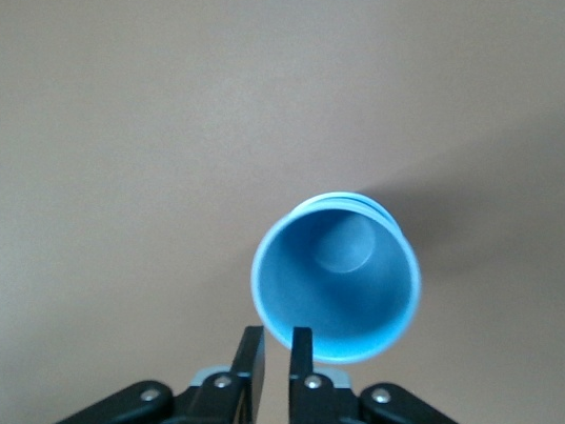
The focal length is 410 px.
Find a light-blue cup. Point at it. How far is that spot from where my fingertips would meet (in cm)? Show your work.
Where the fingertips would meet: pixel (279, 352), depth: about 16.4 cm
Light-blue cup: pixel (336, 266), depth: about 33.5 cm
Forward = object depth - fingertip depth = 33.5 - 16.4 = 17.1 cm
Right of the fingertips: about 3.5 cm
Down from the fingertips: about -0.9 cm
Total distance = sqrt(forward^2 + right^2 + down^2) = sqrt(17.1^2 + 3.5^2 + (-0.9)^2) = 17.5 cm
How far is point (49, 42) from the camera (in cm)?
35.5
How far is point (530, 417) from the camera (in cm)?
34.7
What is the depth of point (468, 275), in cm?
33.7
